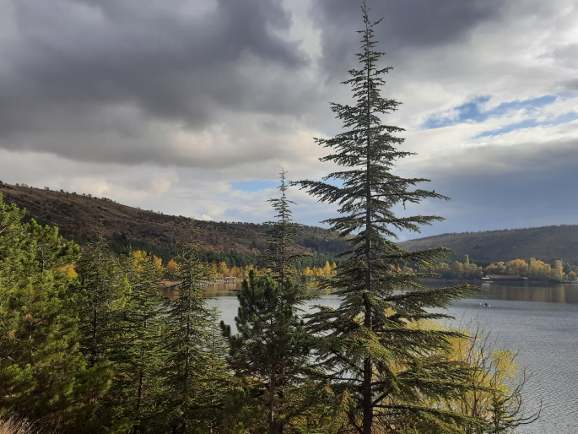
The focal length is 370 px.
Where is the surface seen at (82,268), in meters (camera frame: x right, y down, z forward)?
(-10.42, 2.64, 17.85)

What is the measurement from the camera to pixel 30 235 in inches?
612

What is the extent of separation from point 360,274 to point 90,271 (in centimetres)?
1336

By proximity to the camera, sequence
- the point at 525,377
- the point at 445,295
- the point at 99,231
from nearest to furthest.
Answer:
the point at 445,295
the point at 99,231
the point at 525,377

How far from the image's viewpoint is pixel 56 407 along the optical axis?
1077 centimetres

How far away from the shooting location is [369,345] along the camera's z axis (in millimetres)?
9425

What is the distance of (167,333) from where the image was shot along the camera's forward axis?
50.9 feet

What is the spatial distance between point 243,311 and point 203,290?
98.4 inches

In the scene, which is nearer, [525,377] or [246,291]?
[246,291]

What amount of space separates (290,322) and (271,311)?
675mm

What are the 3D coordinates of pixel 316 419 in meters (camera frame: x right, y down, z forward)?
(1.01, 7.54, 13.88)

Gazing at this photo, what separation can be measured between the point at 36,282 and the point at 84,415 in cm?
490

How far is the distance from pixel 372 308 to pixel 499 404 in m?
9.00

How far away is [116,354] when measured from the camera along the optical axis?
50.1 feet

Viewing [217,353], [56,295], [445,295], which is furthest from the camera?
[217,353]

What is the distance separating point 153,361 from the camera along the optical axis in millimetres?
14995

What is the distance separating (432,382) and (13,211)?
16212 millimetres

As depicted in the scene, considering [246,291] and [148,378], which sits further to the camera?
[148,378]

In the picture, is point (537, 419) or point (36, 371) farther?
point (537, 419)

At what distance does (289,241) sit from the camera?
18834 mm

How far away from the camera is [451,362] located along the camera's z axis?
11.1 meters

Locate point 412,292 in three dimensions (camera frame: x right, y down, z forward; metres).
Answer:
(3.55, 2.20, 10.93)

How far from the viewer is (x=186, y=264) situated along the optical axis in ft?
45.7
